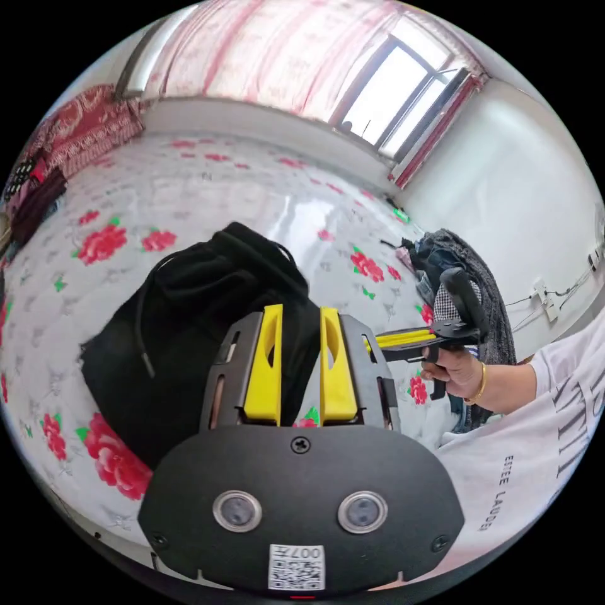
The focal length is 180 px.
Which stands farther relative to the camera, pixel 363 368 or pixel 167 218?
pixel 167 218

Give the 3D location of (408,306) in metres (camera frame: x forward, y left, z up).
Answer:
(0.545, -0.354, 0.001)

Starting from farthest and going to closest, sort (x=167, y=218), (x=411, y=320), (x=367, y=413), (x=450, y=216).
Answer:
1. (x=450, y=216)
2. (x=411, y=320)
3. (x=167, y=218)
4. (x=367, y=413)

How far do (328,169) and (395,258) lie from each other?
117.4 centimetres

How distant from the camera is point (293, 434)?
0.159 ft

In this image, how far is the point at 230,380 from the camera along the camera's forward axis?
70mm

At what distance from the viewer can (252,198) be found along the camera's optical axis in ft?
1.685

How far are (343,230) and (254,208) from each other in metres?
0.342

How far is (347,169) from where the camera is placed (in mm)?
1390

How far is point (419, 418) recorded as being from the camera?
0.309m

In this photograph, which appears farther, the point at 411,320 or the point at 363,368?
the point at 411,320

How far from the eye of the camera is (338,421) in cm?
6.0

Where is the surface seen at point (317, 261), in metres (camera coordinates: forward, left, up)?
(0.449, -0.032, 0.118)

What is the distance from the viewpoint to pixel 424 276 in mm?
647

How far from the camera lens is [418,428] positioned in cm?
29.2

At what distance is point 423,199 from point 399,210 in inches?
12.22

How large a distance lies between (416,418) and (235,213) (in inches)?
27.22

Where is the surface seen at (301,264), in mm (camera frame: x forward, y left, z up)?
(416, 8, 101)

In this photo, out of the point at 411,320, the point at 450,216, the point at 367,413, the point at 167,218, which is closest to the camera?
the point at 367,413

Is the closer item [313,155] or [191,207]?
[191,207]

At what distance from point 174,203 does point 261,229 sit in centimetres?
26.9

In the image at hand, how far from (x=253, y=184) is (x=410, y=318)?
2.450 feet

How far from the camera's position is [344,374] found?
0.247ft
